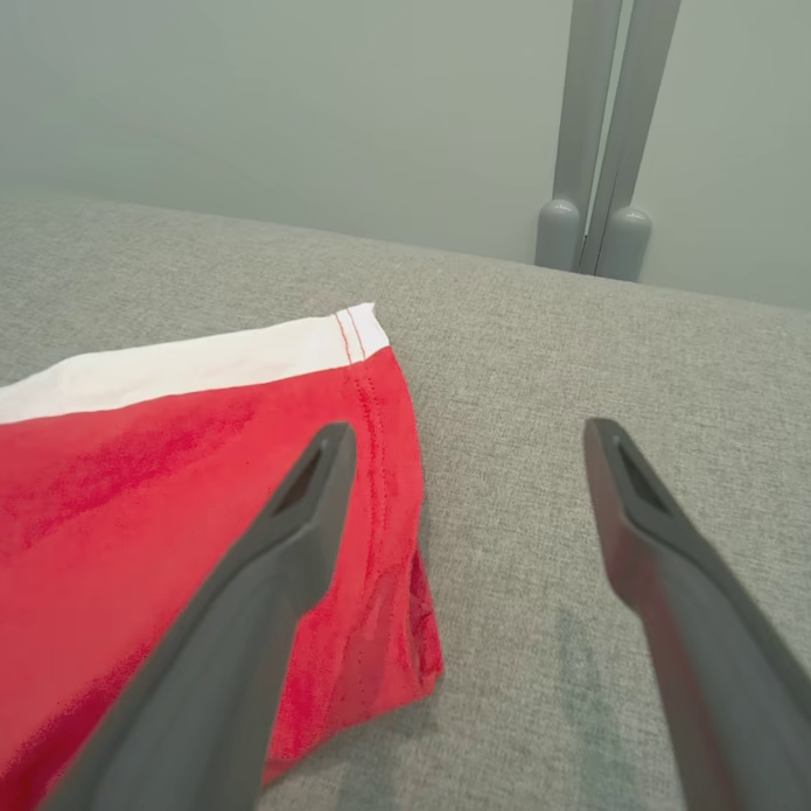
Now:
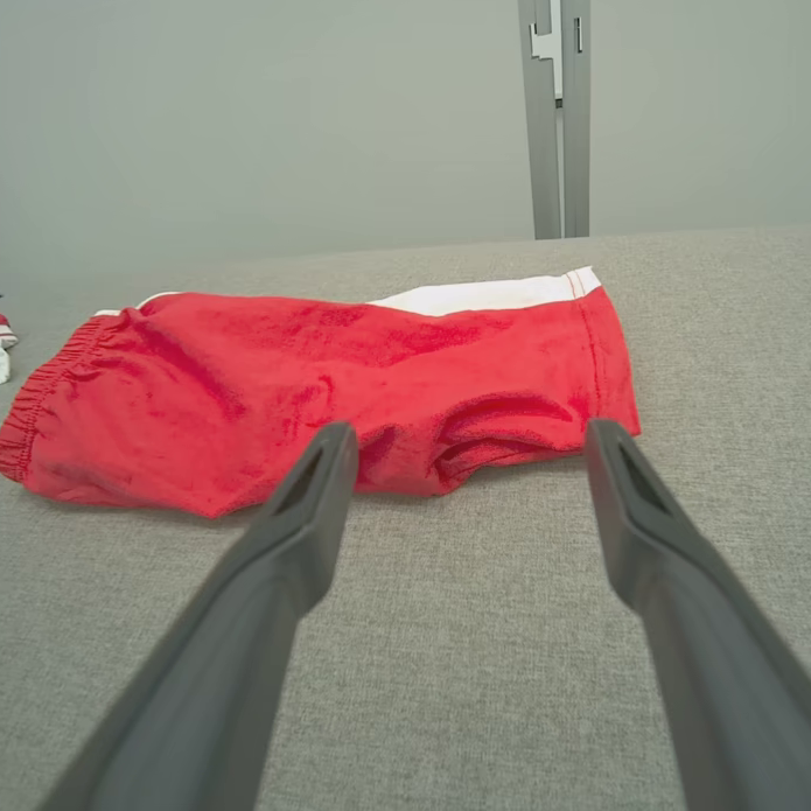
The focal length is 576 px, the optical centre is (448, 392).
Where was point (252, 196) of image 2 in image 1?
[148, 52]
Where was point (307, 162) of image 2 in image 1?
[225, 13]
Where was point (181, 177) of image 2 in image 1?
[45, 6]
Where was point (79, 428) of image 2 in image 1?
out of view
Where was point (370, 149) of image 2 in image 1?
[321, 10]
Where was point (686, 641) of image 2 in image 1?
on the gripper
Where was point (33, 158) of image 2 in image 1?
out of view
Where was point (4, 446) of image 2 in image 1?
out of view
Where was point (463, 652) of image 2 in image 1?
out of view
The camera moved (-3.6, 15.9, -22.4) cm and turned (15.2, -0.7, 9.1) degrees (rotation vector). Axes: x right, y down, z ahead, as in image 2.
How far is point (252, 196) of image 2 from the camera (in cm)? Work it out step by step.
In image 1: (148, 52)
Lens distortion: too large to triangulate
Depth by eye ≈ 83.7 cm
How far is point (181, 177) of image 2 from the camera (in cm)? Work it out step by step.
In image 1: (45, 6)
Lens distortion: too large to triangulate
Depth by eye ≈ 83.9 cm
